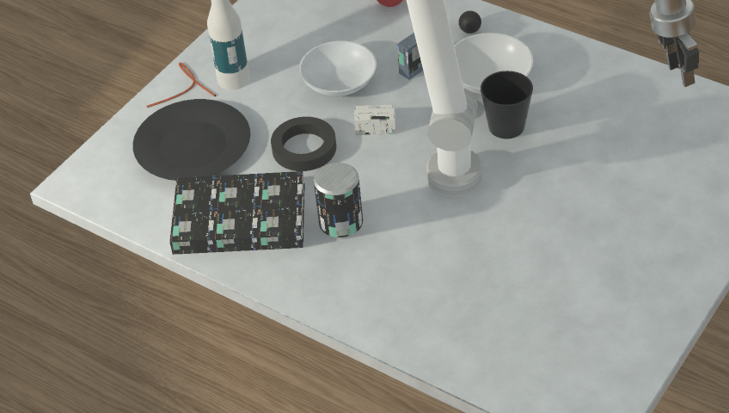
Estimate which is larger: the can or the book.
Answer:
the book
Check whether the can measures more than 0.1 ft from side to side.
Answer:
yes
the plate located at (191, 139) broader than 1 ft
Answer:
no
